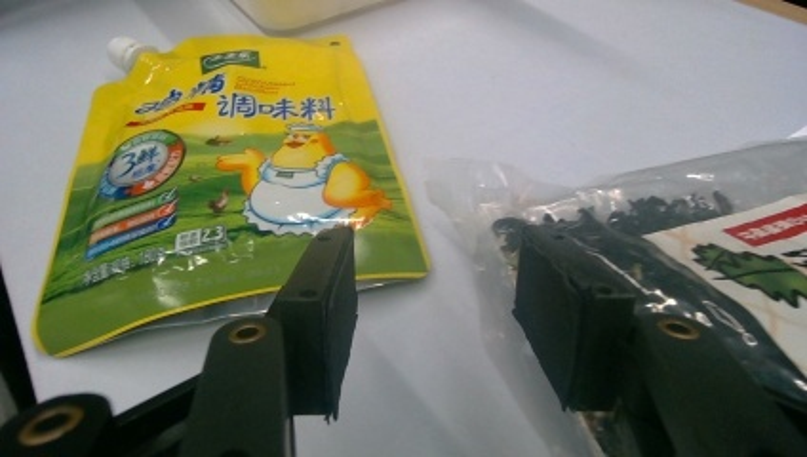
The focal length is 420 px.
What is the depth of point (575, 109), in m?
0.244
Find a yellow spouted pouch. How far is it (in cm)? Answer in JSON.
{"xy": [217, 191], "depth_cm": 17.0}
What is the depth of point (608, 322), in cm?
7.0
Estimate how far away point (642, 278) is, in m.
0.137
